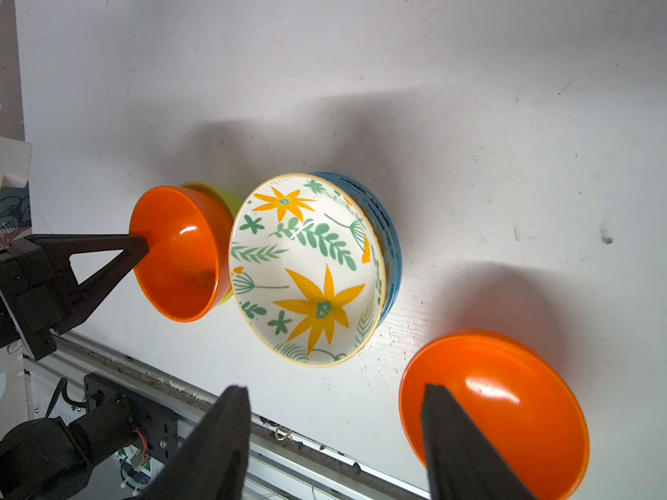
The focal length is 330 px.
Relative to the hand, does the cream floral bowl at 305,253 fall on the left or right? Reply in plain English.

In the photo, the cream floral bowl at 305,253 is found to the left of the gripper.

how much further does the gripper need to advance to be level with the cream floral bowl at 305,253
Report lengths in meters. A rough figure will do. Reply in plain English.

The gripper's remaining advance to be level with the cream floral bowl at 305,253 is 0.17 m.

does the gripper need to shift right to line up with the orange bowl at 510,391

yes

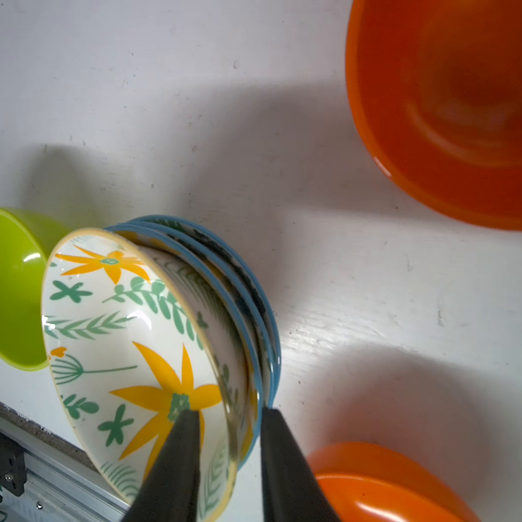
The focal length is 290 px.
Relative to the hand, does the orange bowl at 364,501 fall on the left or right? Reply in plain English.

In the photo, the orange bowl at 364,501 is found to the right of the gripper.

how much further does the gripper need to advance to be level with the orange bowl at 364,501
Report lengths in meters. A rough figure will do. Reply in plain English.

The gripper's remaining advance to be level with the orange bowl at 364,501 is 0.03 m.

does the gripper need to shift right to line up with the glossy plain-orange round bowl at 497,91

yes

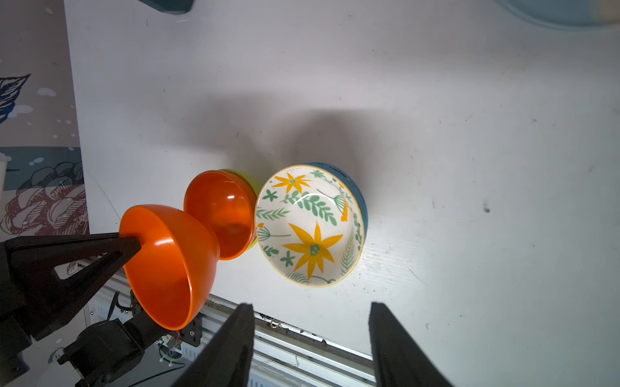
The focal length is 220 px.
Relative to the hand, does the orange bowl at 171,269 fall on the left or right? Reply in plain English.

In the photo, the orange bowl at 171,269 is found to the left of the gripper.

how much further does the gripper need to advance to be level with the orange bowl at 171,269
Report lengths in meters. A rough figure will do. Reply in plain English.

The gripper's remaining advance to be level with the orange bowl at 171,269 is 0.11 m.

